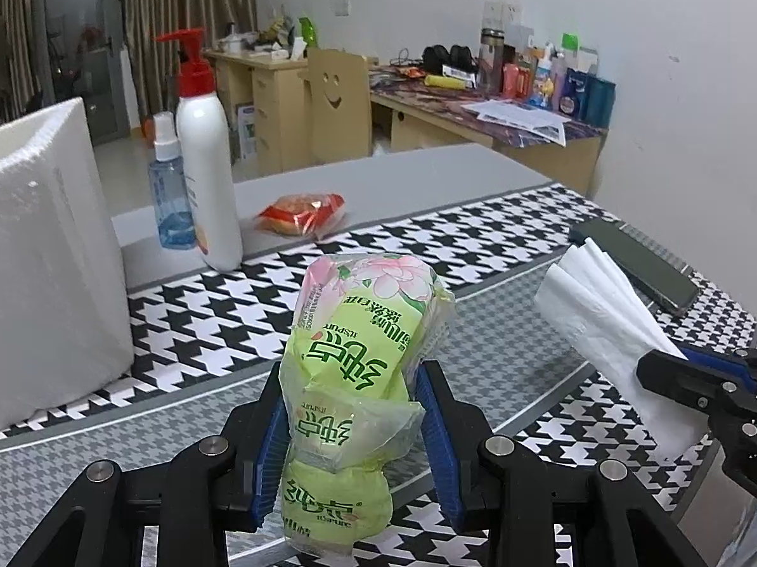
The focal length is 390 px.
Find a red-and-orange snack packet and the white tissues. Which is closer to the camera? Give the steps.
Red-and-orange snack packet: at (305, 213), depth: about 36.0 cm
White tissues: at (606, 318), depth: about 15.2 cm
Compare the depths: 15.2 < 36.0
Closer to the camera: white tissues
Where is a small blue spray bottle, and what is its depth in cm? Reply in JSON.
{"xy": [168, 191], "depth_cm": 31.7}
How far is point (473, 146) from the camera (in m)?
0.614
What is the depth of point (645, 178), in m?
0.884
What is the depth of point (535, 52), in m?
0.997
